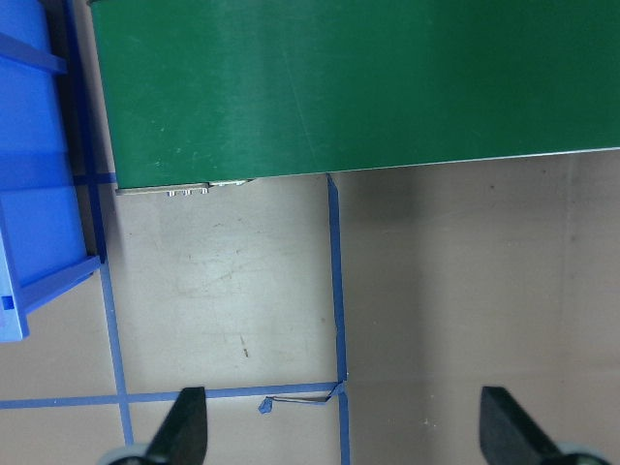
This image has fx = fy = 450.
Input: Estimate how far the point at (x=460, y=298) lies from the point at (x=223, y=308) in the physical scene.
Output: ~248 mm
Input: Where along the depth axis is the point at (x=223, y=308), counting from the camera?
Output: ~468 mm
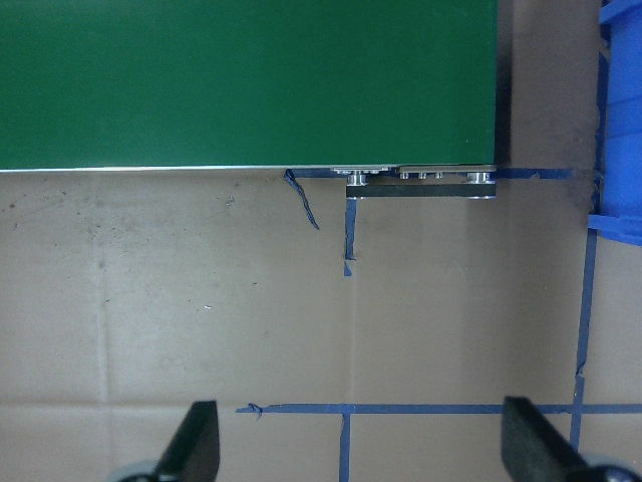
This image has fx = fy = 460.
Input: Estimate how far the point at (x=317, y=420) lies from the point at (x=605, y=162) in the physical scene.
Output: ~379 mm
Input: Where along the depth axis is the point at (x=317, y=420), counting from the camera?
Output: ~476 mm
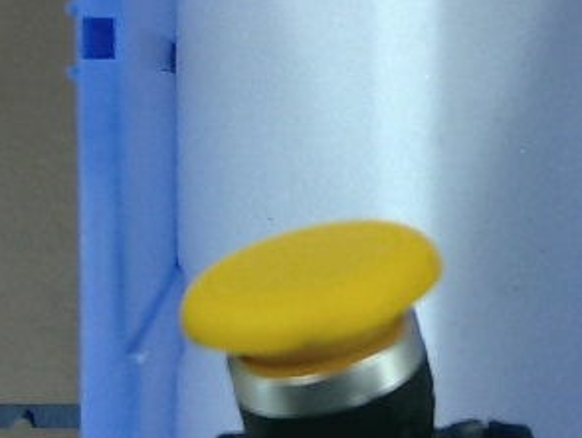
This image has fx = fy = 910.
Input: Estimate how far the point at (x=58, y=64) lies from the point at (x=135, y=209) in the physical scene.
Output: ~132 mm
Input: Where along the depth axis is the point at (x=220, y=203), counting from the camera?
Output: ~338 mm
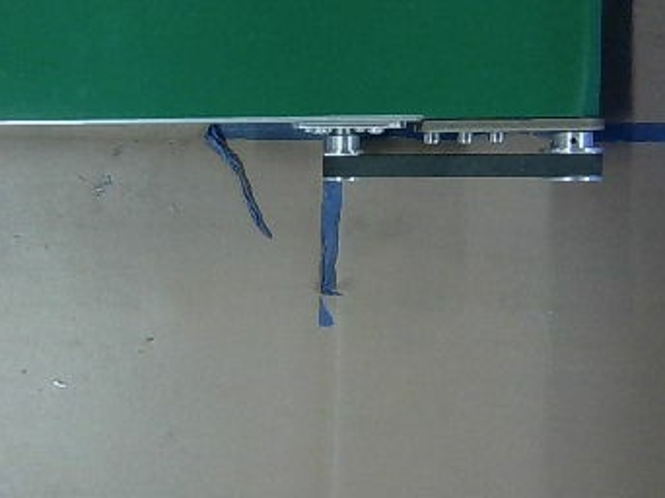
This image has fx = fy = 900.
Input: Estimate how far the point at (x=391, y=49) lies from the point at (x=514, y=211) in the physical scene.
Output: ~124 mm
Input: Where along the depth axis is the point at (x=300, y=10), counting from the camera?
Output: ~385 mm
